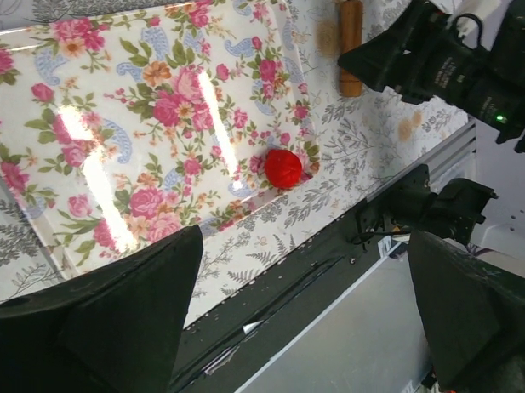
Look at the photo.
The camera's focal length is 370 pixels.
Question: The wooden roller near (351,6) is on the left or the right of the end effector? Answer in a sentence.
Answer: To center on the wooden roller near (351,6), the arm must translate right.

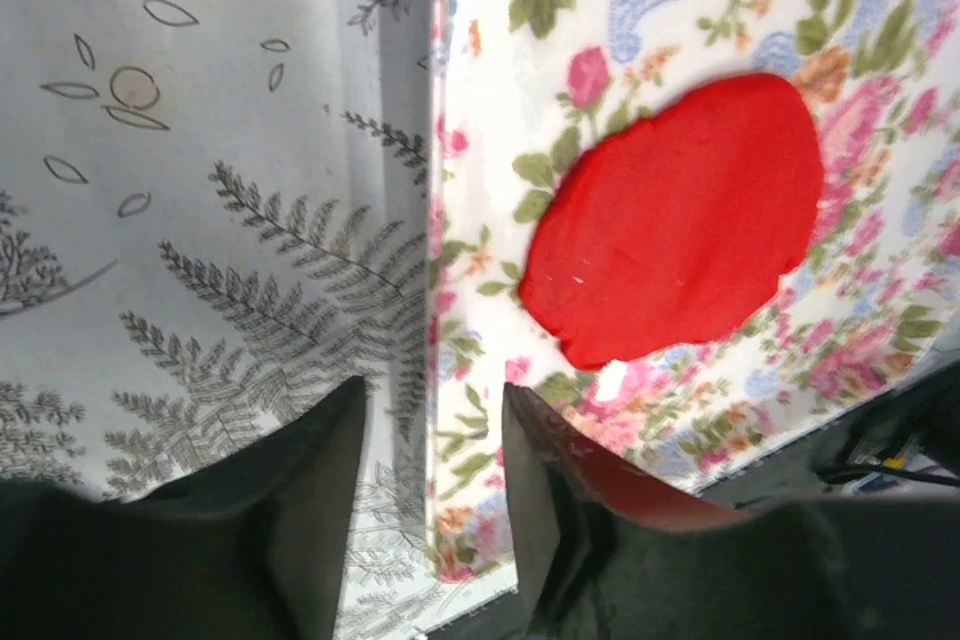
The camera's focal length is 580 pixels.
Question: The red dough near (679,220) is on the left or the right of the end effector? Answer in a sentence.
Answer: To center on the red dough near (679,220), the arm must translate right.

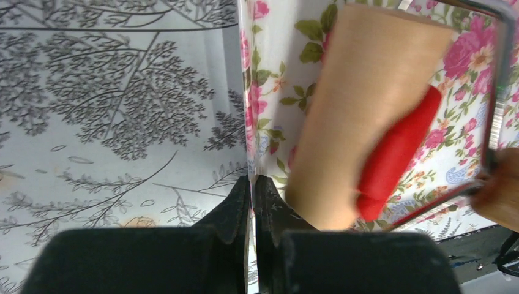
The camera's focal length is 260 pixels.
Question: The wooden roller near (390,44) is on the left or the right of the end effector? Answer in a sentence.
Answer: To center on the wooden roller near (390,44), the arm must translate right.

